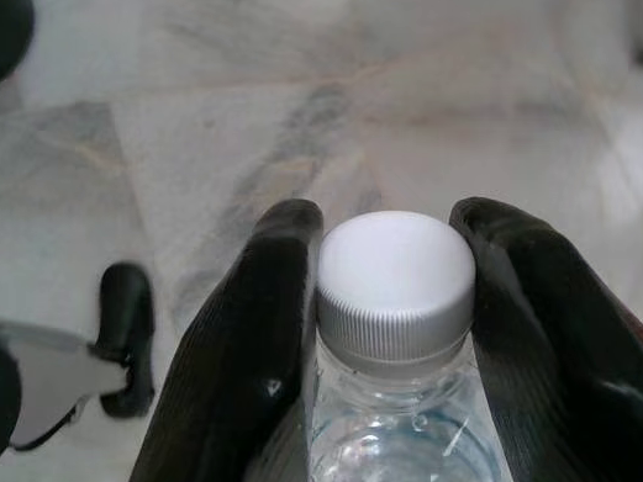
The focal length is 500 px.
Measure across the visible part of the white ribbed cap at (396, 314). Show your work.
True size ≈ 2.9 cm
Edges: (396, 211), (396, 376)
Apparent size = 376 − 211 = 165 px
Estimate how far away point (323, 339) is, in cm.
8.1
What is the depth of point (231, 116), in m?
0.721
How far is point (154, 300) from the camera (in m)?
0.682
